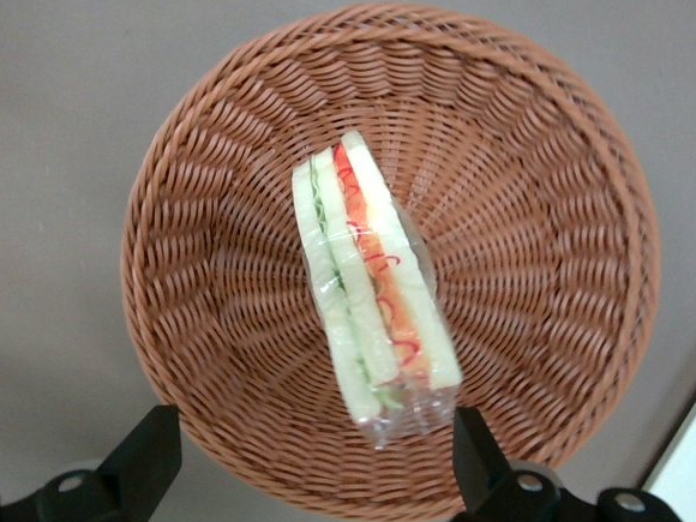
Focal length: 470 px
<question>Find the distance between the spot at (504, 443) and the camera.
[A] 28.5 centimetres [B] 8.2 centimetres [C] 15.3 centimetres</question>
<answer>[A]</answer>
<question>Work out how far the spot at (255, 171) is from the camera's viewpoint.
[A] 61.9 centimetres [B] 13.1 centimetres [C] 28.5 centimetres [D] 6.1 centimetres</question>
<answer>[C]</answer>
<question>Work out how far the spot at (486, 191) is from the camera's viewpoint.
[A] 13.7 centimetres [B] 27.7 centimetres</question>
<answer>[B]</answer>
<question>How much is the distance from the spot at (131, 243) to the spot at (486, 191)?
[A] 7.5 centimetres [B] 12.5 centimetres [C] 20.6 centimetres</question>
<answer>[C]</answer>
